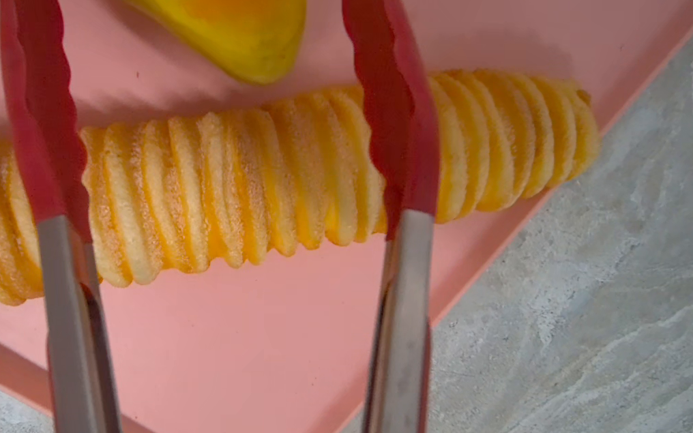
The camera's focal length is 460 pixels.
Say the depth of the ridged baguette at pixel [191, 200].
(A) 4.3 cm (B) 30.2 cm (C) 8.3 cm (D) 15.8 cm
D
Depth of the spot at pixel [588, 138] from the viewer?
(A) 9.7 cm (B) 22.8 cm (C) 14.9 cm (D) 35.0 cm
B
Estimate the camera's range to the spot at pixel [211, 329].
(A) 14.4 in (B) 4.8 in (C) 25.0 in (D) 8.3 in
D
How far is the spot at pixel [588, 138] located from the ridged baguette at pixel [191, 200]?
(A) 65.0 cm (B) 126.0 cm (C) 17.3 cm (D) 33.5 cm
C
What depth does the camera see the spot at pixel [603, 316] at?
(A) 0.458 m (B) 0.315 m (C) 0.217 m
B
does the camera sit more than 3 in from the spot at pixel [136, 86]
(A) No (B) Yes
B
